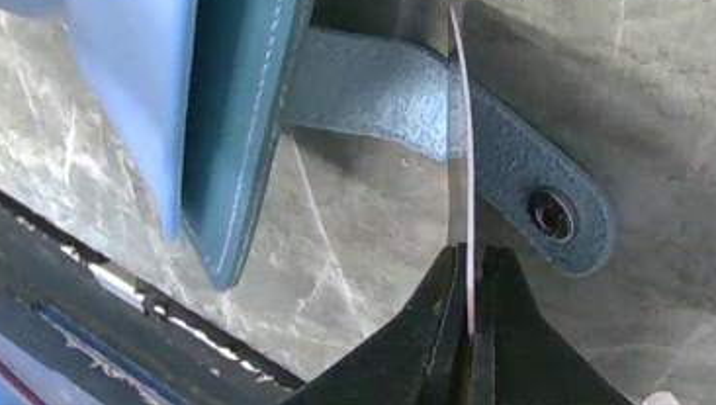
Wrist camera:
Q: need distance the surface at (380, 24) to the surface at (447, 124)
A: approximately 21 millimetres
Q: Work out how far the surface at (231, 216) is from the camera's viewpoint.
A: approximately 160 millimetres
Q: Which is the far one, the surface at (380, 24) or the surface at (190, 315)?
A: the surface at (190, 315)
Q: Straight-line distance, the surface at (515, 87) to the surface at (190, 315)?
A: approximately 192 millimetres
